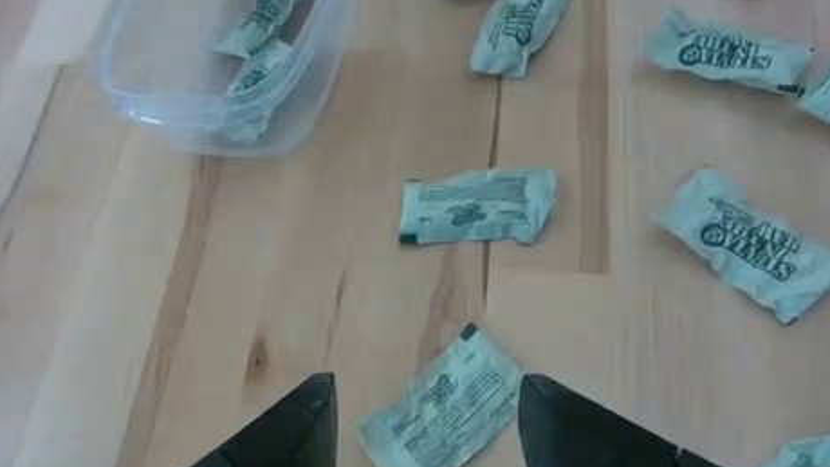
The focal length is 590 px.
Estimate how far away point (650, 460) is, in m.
0.071
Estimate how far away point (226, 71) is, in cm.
28.3
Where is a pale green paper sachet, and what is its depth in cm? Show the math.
Position in the image: (710, 49)
Edge pixels: (650, 32), (801, 75)
Size in pixels = √((801 − 650)² + (75 − 32)²) = 157 px
Real size ≈ 5.8 cm
Distance from the camera = focal length × real size / size in pixels = 590 × 5.8 / 157 = 21.8 cm
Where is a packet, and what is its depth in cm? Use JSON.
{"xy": [782, 267], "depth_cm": 19.8}
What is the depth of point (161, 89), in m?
0.288
